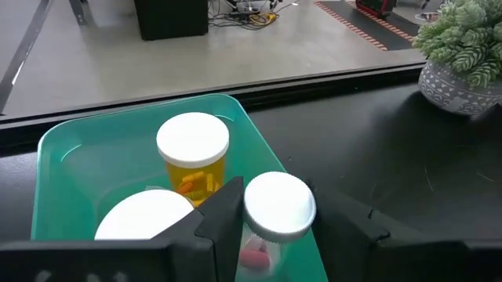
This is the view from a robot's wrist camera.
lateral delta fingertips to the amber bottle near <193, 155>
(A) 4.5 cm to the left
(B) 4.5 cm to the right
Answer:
(A) 4.5 cm to the left
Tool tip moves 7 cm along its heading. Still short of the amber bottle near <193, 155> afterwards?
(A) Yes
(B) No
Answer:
(B) No
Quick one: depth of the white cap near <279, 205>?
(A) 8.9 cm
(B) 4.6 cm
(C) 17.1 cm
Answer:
(A) 8.9 cm
